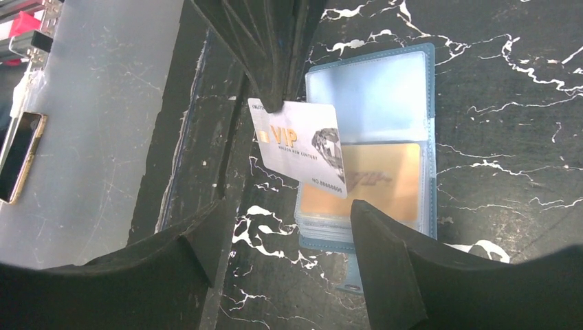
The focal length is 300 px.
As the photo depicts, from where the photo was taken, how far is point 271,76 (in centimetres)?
16.2

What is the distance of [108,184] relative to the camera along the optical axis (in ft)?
1.31

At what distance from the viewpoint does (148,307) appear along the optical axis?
0.07 meters

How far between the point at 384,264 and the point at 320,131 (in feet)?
0.27

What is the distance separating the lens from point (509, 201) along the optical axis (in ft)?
0.62

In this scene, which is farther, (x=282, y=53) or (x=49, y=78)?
(x=49, y=78)

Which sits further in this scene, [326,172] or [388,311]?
[326,172]

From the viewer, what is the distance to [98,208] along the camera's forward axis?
0.40 metres

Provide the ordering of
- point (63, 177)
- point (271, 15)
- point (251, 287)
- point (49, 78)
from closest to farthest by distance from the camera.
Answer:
1. point (271, 15)
2. point (251, 287)
3. point (63, 177)
4. point (49, 78)

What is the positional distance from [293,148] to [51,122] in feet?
1.79

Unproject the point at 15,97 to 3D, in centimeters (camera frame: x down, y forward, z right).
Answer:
(-14.3, 60.3, -56.5)

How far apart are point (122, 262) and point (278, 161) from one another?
0.14 m

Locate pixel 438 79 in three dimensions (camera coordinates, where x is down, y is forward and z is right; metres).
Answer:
(-0.067, 0.224, 0.111)

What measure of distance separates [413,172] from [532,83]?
9.7cm

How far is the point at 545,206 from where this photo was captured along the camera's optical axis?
18.0cm

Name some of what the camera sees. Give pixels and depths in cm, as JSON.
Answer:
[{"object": "silver card", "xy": [302, 148], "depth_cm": 17.6}, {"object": "open teal card holder", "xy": [371, 96], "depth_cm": 22.4}, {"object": "gold card", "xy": [375, 182], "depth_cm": 21.2}]

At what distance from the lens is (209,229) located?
0.390ft

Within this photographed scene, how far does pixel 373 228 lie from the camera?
10.8cm
